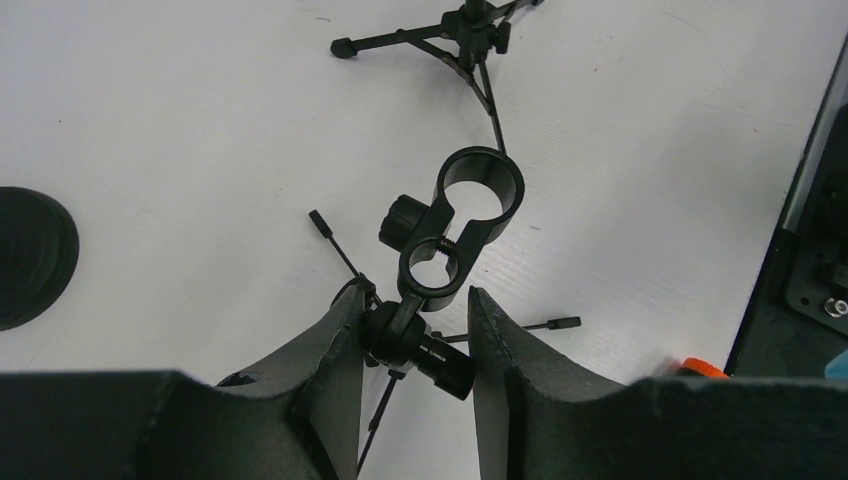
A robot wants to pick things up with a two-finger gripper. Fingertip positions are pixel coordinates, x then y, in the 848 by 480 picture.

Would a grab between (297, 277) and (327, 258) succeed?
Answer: No

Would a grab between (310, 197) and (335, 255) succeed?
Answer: No

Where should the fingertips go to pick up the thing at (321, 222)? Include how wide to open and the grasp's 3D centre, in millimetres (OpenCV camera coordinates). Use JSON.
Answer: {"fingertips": [[310, 241], [341, 220]], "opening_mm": 29, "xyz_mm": [-79, -11, 332]}

